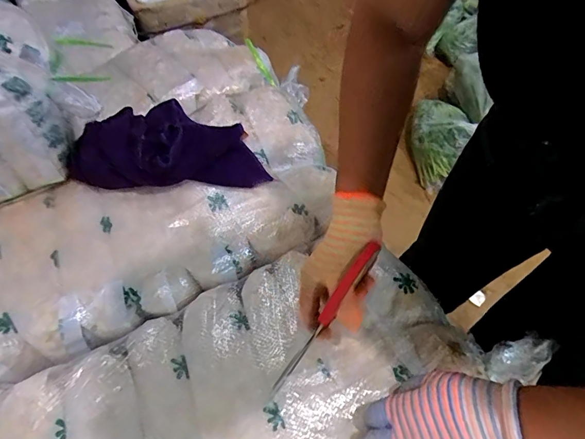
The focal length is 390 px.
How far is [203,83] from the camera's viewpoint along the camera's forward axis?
687 millimetres

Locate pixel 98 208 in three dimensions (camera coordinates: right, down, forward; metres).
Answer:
(-0.263, -0.014, 0.530)

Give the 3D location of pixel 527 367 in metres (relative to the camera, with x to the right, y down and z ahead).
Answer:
(0.266, 0.167, 0.442)

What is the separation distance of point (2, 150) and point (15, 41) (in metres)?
0.159

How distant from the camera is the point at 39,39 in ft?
1.825

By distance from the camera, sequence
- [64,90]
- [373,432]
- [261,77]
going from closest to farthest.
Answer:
[373,432], [64,90], [261,77]

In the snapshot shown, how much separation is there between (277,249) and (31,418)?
312 millimetres

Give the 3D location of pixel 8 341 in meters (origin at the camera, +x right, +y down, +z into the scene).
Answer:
(-0.311, 0.134, 0.428)

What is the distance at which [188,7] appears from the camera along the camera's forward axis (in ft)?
4.922

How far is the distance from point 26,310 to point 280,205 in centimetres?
32.4

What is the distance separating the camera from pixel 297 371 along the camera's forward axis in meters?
0.405

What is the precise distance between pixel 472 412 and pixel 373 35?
33.2 cm

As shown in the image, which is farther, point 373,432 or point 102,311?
point 102,311

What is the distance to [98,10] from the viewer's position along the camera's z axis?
1.088 metres

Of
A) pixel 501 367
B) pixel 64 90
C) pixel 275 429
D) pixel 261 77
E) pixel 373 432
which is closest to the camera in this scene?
pixel 373 432

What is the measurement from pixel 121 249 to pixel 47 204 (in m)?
0.158

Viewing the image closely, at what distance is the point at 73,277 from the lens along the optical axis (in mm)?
475

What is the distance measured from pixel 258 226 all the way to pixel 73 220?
250mm

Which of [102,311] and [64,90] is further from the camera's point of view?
[64,90]

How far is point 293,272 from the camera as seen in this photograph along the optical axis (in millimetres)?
488

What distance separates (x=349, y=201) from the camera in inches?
15.21

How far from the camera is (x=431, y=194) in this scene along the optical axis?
138.5 centimetres
